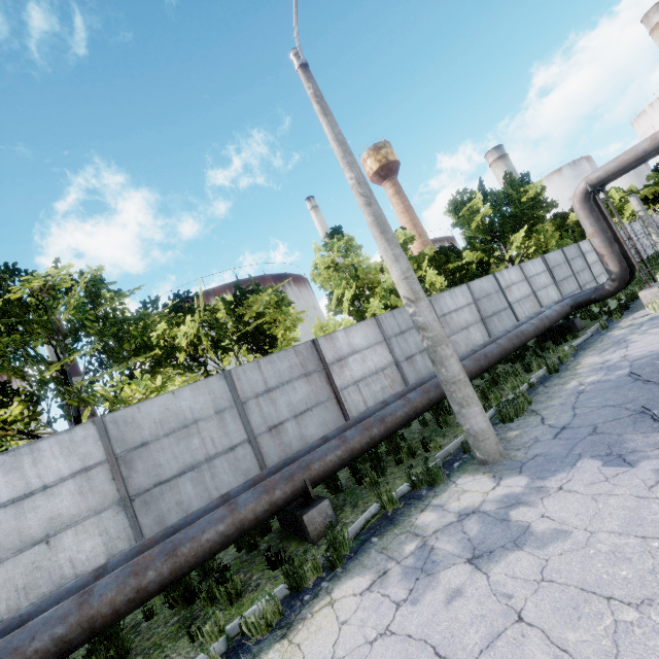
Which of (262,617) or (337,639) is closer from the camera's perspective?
(337,639)

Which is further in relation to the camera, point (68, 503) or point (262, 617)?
point (68, 503)

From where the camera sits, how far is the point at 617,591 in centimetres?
272

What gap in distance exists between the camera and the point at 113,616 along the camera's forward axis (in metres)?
4.25

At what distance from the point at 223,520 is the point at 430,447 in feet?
15.0

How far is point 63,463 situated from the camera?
674 centimetres

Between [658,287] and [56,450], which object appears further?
[658,287]

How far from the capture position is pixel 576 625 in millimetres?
2607

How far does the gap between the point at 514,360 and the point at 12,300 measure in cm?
1517

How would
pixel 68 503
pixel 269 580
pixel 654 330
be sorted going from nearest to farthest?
pixel 269 580
pixel 68 503
pixel 654 330

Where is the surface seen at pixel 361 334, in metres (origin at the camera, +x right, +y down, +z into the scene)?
(1.14, 0.16, 11.56)

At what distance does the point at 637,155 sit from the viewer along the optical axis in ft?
36.6

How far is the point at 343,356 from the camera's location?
1089 cm

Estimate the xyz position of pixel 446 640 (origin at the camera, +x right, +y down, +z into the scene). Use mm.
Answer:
(1047, 2790, 2951)

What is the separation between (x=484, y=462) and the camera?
19.0ft

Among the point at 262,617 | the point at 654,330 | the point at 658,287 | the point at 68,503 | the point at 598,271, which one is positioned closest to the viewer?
the point at 262,617

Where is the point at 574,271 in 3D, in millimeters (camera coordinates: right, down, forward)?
(16166, -3846, 21781)

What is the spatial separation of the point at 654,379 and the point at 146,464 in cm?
1036

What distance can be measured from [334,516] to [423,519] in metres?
1.77

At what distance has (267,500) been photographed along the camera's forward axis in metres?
5.55

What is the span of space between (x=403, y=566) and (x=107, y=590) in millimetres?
3865

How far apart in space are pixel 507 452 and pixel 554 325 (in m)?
10.2

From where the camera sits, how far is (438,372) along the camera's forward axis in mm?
6090
